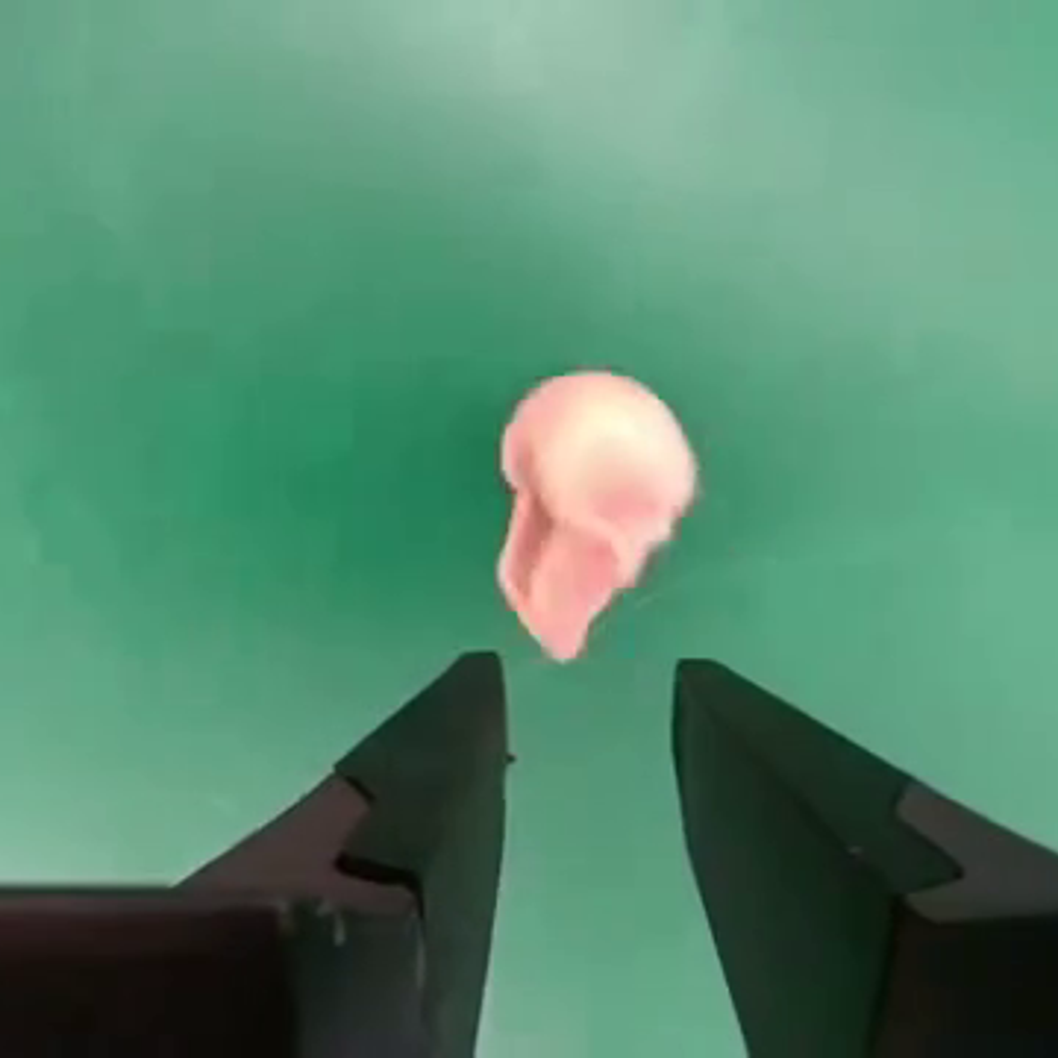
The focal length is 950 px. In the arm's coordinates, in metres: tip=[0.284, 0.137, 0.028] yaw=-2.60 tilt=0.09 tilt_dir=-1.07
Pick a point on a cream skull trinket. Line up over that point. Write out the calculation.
Cream skull trinket: pixel (589, 506)
Going straight down, the gripper lands at: (586, 636)
Error right in the picture ≈ -0.001 m
Error up in the picture ≈ 0.018 m
Picture right, in the arm's axes = (cos(yaw), sin(yaw)) = (cos(-2.60), sin(-2.60)) = (-0.857, -0.516)
Picture up, in the arm's axes = (-sin(yaw), cos(yaw)) = (0.516, -0.857)
Move = error right × picture right + error up × picture up = -0.001 × (-0.857, -0.516) + 0.018 × (0.516, -0.857) = (0.010, -0.015) m
New position = tip + move = (0.284, 0.137) + (0.010, -0.015) = (0.294, 0.122) m
Distance to move = √(0.010² + (-0.015)²) = 0.018 m
Lined up already (within 0.02 m)? 0.018 < 0.02, so yes
